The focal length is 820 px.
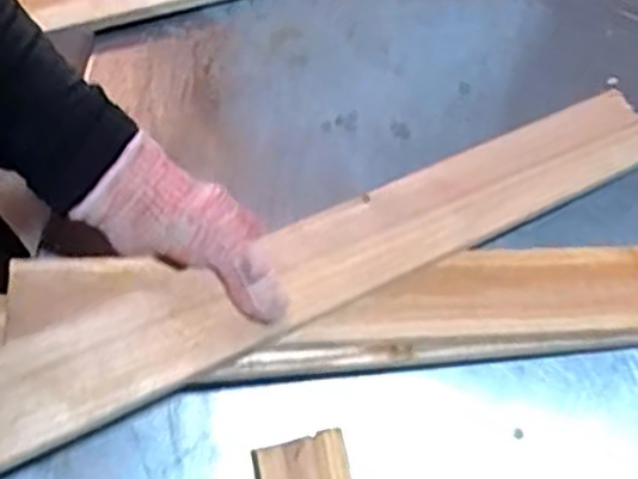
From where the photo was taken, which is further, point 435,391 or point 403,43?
point 403,43

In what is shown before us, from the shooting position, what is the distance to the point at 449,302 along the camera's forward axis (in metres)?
0.520

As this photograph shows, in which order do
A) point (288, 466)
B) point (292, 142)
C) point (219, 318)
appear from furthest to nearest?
point (292, 142)
point (288, 466)
point (219, 318)

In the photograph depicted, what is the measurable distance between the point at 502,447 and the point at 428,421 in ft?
0.169

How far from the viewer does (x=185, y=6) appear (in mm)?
626

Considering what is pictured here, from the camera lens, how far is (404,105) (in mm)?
622

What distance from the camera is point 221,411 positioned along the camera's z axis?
55.0 centimetres

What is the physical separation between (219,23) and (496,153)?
0.235m

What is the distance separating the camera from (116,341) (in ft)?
1.485

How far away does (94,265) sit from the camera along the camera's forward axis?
48.5 centimetres

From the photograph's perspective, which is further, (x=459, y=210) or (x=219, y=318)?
(x=459, y=210)

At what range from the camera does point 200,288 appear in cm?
47.6

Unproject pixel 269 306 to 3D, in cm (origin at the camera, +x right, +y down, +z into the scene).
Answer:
(-2.8, 3.8, 46.5)

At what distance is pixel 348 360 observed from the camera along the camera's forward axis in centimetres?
51.1

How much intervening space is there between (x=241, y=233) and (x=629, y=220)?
319 mm

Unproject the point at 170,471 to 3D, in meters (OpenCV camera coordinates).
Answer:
(-0.098, 0.152, 0.534)

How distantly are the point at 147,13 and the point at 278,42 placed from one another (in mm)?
102

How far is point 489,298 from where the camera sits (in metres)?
0.524

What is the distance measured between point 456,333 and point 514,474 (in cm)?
11.2

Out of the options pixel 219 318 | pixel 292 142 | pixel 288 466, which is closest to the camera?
pixel 219 318

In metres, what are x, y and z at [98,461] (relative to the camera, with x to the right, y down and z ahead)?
(-0.145, 0.146, 0.535)

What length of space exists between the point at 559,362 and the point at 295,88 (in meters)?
0.275

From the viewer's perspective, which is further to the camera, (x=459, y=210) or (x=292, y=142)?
(x=292, y=142)
